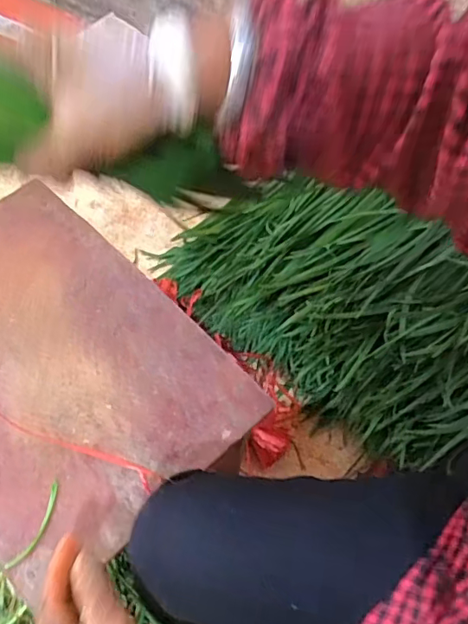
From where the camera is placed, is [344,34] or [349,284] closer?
[344,34]

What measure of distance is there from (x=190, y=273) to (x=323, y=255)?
27.9 cm

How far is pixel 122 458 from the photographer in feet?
1.602

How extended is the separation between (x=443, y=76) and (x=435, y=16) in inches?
1.57

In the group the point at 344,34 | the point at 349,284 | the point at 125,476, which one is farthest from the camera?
the point at 349,284

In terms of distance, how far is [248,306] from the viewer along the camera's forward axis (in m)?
0.865

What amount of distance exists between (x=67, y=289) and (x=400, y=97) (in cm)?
41.6

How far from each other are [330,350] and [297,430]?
0.556 ft

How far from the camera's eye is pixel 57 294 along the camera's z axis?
0.601 m

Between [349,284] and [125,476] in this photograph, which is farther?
[349,284]

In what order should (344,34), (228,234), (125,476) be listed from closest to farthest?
(344,34)
(125,476)
(228,234)

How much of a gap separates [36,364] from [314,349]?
44.0 centimetres

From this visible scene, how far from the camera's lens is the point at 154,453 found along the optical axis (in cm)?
49.7

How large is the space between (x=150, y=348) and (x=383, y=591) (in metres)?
0.345

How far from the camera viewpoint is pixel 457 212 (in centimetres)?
36.9

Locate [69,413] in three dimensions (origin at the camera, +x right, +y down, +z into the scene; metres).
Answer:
(-0.179, 0.111, 0.514)

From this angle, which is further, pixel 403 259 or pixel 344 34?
pixel 403 259

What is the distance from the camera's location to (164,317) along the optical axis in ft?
1.976

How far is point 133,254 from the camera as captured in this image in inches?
43.08

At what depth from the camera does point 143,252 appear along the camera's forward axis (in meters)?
1.092

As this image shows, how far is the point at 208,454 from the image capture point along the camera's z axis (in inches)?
19.74

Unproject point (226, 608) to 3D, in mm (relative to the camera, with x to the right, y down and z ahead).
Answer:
(-6, 204, 321)

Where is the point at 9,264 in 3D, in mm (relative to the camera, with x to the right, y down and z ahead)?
(-285, -56, 617)
